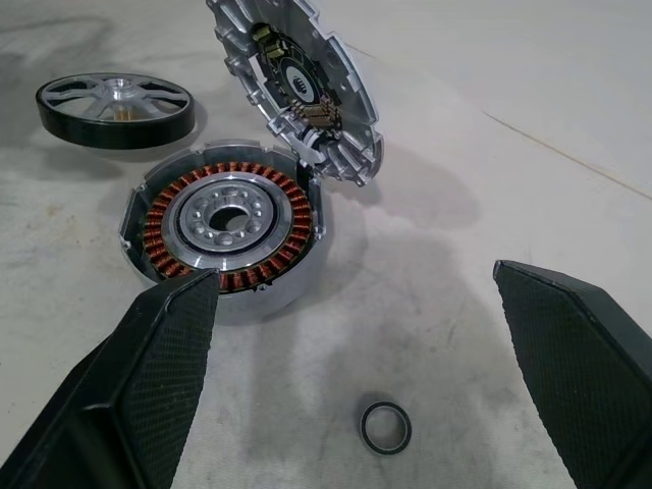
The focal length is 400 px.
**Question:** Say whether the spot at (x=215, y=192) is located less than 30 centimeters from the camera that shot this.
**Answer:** Yes

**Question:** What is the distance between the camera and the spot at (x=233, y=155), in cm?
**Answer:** Approximately 20.4 centimeters

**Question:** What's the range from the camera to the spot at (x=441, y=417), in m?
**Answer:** Approximately 0.155 meters

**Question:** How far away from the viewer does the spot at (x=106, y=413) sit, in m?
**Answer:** Approximately 0.055 meters

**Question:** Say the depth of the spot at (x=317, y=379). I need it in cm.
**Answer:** Approximately 16.1 centimeters

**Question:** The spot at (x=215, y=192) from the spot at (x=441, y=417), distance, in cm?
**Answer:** Approximately 13.6 centimeters

